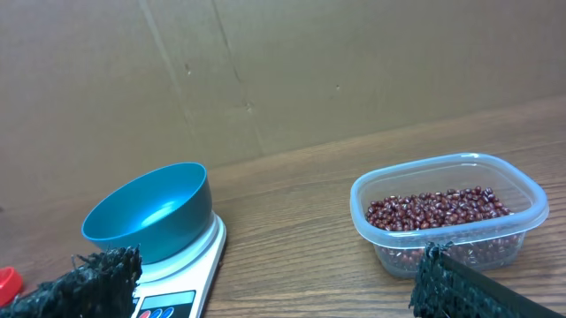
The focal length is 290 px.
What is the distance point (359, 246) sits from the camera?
0.337m

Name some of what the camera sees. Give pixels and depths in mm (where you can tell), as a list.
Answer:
- white scale (181, 287): 327 mm
- clear plastic tub (448, 217)
- empty blue bowl (149, 216)
- brown cardboard wall (309, 71): 567 mm

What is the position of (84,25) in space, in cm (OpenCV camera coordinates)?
(-40.2, -27.2, 58.2)

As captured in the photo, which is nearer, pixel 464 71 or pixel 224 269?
pixel 224 269

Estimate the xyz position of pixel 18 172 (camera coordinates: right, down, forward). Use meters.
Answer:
(-0.707, 0.040, 0.766)

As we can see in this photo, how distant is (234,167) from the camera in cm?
64.6

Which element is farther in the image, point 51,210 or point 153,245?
point 51,210

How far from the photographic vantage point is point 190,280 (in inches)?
13.11

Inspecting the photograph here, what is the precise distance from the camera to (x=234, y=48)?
567mm

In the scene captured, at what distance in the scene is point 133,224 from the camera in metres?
0.425

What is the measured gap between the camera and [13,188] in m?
0.793

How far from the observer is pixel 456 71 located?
533 mm

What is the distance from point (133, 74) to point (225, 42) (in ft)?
0.717

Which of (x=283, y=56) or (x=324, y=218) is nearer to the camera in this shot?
(x=324, y=218)

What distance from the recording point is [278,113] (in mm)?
612

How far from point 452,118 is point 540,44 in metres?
0.180

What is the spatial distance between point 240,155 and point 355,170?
0.923 feet

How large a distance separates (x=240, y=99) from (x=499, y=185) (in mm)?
469
